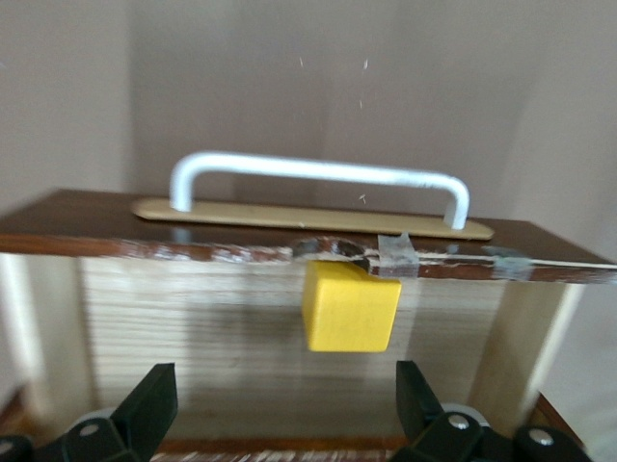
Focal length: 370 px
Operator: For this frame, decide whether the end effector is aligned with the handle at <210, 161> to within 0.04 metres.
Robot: no
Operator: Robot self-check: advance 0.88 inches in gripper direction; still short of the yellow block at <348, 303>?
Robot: yes
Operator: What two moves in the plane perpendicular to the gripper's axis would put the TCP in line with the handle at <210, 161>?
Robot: It's 4 centimetres to the left and 9 centimetres up in the gripper's frame.
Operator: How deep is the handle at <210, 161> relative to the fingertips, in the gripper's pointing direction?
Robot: Approx. 4 centimetres.
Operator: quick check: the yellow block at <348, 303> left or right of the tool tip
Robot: I'm going with right.
